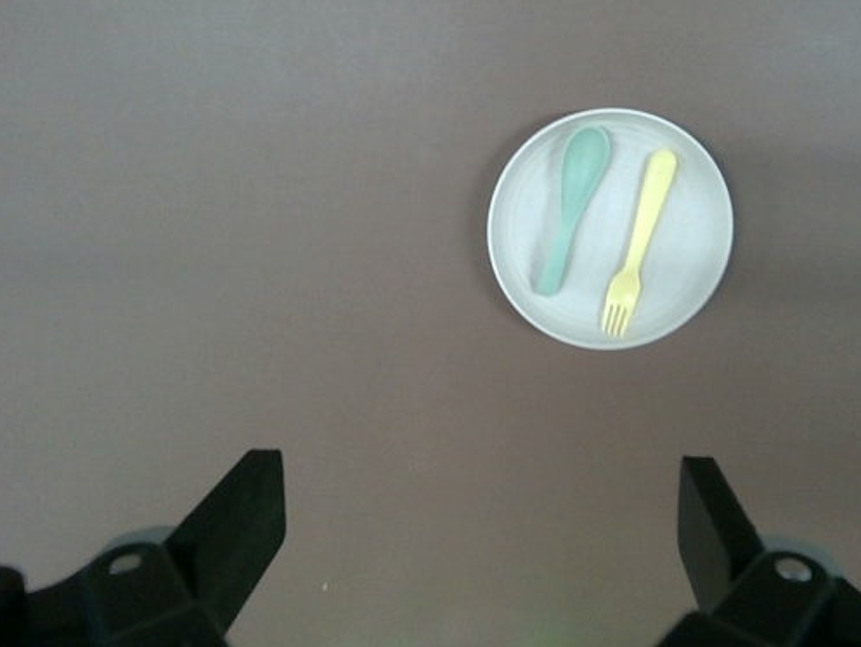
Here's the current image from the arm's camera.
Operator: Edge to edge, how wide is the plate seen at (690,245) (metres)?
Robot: Around 0.202 m, I'd say.
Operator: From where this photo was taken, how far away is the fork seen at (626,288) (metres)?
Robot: It's about 0.571 m away.
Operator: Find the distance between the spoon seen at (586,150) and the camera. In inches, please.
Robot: The depth is 21.3 in.
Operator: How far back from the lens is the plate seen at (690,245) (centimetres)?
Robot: The camera is 56.7 cm from the plate seen at (690,245).
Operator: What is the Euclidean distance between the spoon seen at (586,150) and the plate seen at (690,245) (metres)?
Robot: About 0.121 m.
